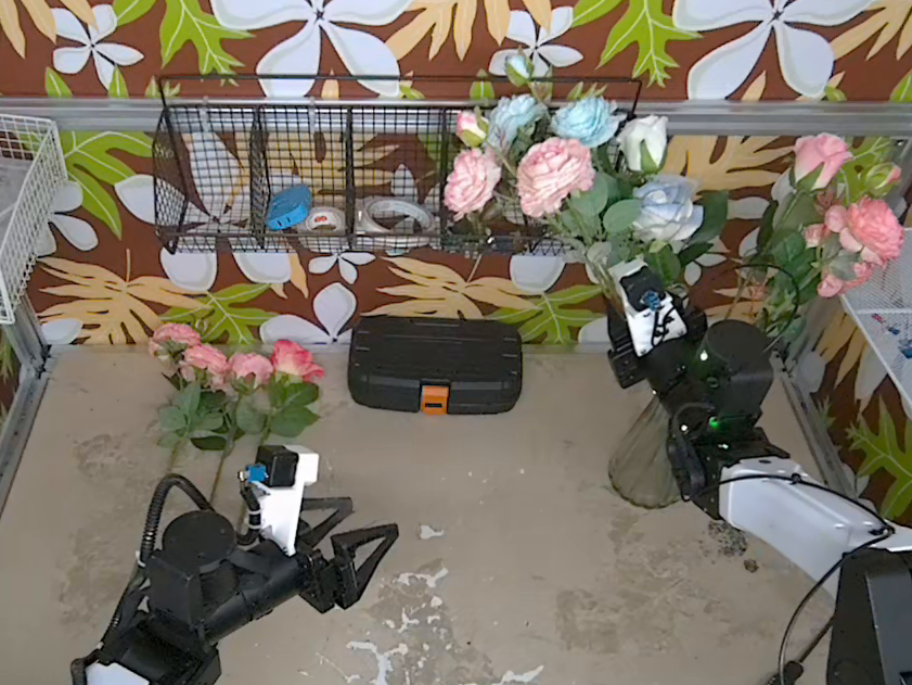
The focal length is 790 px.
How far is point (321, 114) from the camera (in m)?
0.932
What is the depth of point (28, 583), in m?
0.981
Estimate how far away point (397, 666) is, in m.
0.914
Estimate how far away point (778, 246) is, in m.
0.814
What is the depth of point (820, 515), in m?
0.587
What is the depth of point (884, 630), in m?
1.018
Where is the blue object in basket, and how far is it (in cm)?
(290, 205), 97.7 cm
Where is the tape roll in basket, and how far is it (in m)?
(392, 212), 1.001 m
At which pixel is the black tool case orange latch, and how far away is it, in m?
(434, 366), 1.150 m
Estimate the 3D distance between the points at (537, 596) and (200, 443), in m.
0.503
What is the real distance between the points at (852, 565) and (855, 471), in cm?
73.5
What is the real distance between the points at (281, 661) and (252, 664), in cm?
3.4
